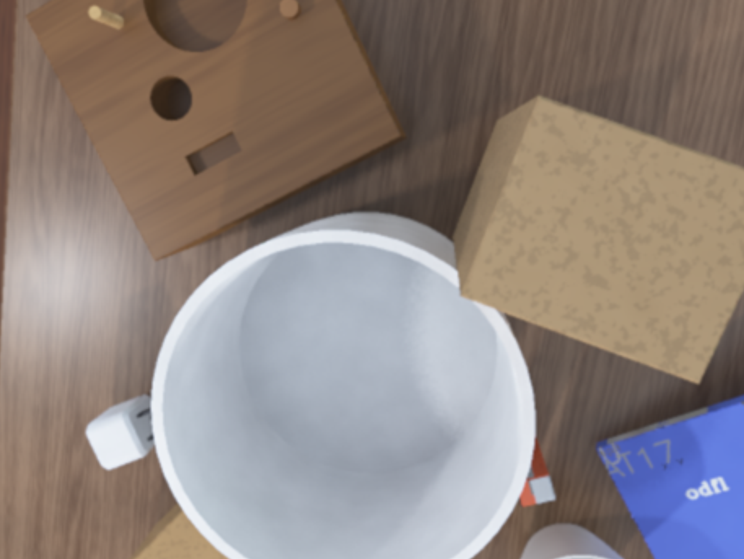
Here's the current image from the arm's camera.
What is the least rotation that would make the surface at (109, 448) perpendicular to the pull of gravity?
~0°

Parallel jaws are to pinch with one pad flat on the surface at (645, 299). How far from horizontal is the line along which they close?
~90°

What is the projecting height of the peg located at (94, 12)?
~22mm

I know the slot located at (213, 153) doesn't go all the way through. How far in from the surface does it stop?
~6mm

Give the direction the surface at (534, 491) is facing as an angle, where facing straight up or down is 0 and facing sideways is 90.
~0°

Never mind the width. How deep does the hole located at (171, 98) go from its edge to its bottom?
~21mm

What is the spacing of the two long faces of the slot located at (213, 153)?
~9mm

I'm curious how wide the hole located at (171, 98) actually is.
~18mm

